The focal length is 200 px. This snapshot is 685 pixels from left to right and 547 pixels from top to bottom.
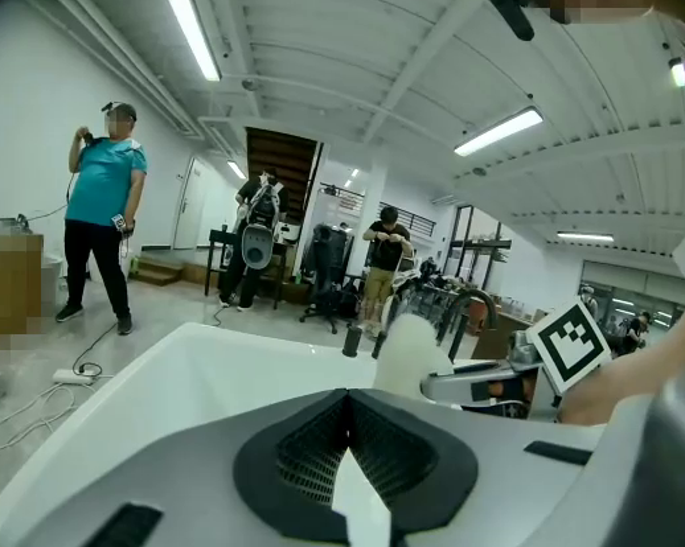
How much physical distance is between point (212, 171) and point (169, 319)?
14.010ft

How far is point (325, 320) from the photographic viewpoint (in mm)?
2523

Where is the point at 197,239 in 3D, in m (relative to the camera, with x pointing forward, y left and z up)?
(4.347, 3.550, 0.894)

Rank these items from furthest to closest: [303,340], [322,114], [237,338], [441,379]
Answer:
[322,114] → [303,340] → [237,338] → [441,379]

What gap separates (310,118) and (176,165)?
255.5 cm

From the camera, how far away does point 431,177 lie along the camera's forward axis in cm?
318.9

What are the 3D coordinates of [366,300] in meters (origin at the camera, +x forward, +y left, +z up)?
(2.392, -0.297, -0.327)

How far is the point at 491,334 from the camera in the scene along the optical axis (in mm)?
1320

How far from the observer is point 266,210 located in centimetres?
187.6

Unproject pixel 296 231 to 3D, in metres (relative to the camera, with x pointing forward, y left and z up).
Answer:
(3.653, 0.839, 0.777)

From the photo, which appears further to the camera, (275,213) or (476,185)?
(476,185)

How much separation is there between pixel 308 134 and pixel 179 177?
2.597 m

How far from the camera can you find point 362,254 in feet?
10.141

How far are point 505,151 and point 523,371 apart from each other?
328.5 centimetres

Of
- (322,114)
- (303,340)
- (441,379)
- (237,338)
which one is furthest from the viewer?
(322,114)

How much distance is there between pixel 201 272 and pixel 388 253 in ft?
8.509

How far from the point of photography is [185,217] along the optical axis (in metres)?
3.659

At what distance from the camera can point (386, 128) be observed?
8.467 feet

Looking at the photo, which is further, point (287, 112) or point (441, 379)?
point (287, 112)

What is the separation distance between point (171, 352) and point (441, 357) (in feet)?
1.739

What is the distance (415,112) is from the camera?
2.081m

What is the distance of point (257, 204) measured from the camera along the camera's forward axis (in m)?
1.840
